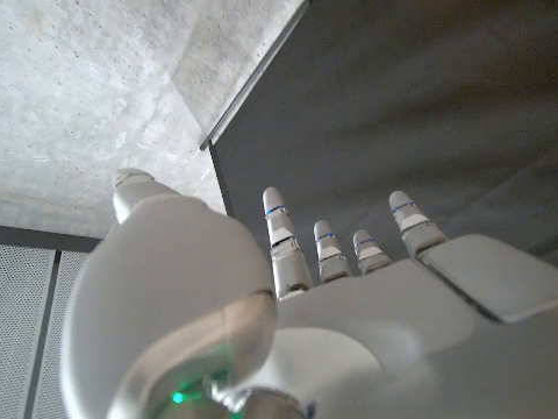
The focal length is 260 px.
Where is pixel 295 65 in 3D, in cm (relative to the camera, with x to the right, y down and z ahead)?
(4.7, -35.4, 70.4)

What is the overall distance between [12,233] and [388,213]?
1397 millimetres

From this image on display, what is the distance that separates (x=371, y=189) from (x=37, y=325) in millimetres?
1223

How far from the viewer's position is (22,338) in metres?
0.917

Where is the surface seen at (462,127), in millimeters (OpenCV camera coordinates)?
(268, -110, 371)

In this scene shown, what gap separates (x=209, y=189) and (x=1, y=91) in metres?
0.684

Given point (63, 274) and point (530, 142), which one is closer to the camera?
point (530, 142)

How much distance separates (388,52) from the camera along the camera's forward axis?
484 millimetres

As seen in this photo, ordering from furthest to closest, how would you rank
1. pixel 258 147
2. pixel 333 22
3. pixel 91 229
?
1. pixel 91 229
2. pixel 258 147
3. pixel 333 22

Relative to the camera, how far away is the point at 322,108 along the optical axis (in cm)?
59.4

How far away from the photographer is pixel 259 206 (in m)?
0.718

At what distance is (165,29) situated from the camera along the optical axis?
744 millimetres

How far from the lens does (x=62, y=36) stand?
0.697 metres

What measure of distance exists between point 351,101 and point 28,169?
1081mm

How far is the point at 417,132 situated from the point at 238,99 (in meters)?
0.657

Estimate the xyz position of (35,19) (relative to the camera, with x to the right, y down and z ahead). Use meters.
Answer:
(-0.588, -0.422, 0.661)

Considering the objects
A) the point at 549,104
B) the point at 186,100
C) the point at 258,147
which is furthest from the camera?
the point at 186,100

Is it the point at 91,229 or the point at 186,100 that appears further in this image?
the point at 91,229

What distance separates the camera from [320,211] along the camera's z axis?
1.815 feet

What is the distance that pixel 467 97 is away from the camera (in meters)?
0.370

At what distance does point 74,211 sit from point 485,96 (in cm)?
136.8

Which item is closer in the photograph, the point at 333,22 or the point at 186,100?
the point at 333,22

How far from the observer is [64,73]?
29.74 inches
